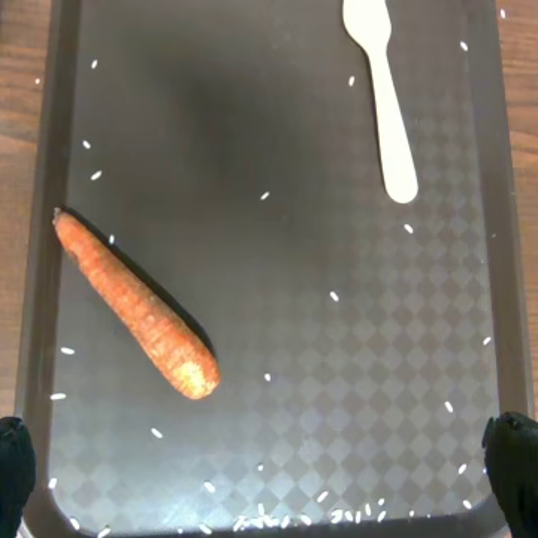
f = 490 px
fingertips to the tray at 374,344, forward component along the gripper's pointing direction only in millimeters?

Projected onto the approach axis, the distance from the fingertips to the tray at 374,344 comes to 179 mm.

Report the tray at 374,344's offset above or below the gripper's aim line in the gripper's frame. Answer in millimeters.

For the arm to point straight at the tray at 374,344, its up/down shift in the gripper's frame is 102 mm down.

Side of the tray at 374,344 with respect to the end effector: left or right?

The tray at 374,344 lies to the gripper's right.

